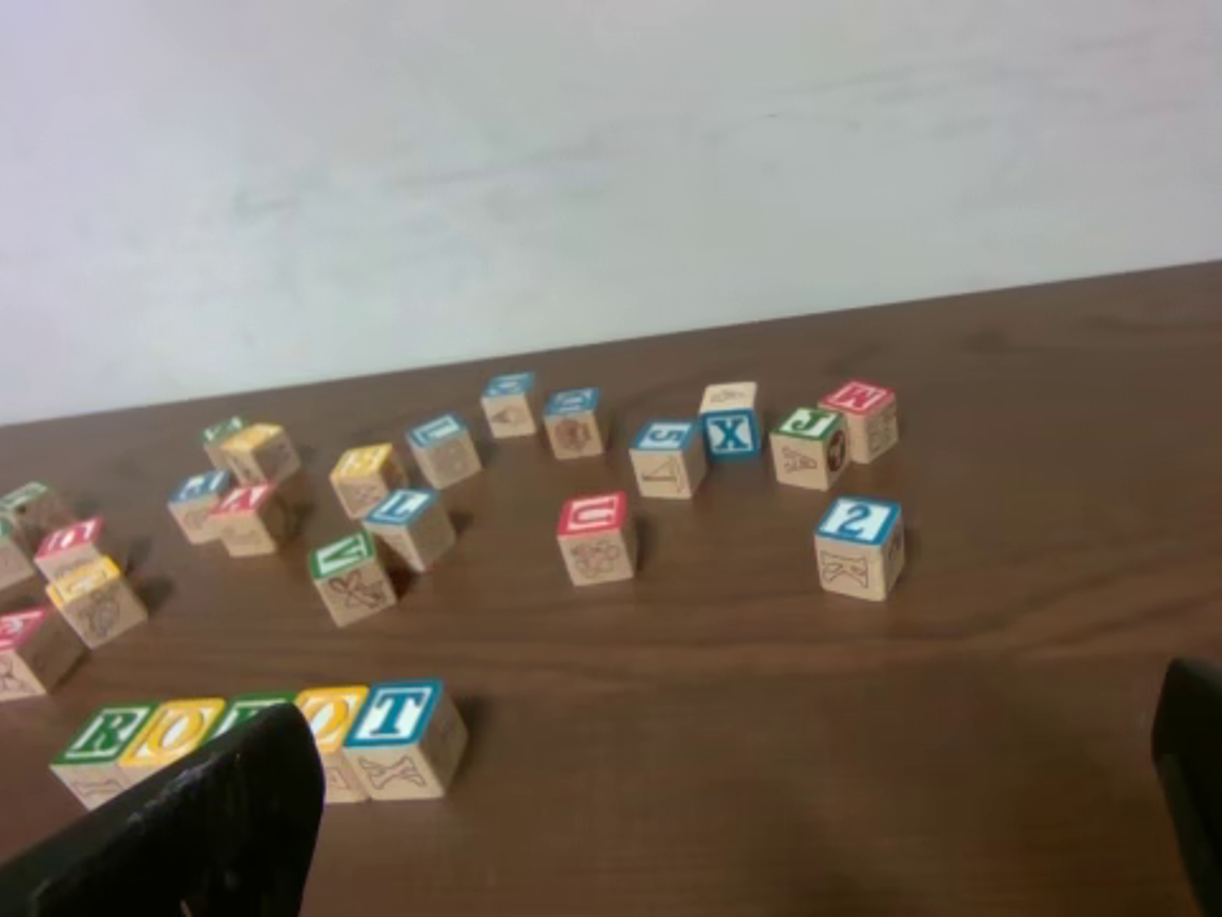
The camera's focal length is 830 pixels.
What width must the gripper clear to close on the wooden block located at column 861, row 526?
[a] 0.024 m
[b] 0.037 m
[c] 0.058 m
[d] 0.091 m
b
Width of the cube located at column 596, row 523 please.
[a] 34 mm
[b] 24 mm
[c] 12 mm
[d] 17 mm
a
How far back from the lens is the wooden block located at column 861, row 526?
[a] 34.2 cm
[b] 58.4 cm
a
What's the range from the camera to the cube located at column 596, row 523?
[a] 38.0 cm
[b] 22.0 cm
a
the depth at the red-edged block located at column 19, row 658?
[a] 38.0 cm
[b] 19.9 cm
a
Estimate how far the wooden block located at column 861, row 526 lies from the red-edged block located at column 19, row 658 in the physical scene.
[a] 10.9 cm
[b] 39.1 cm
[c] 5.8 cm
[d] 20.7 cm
b
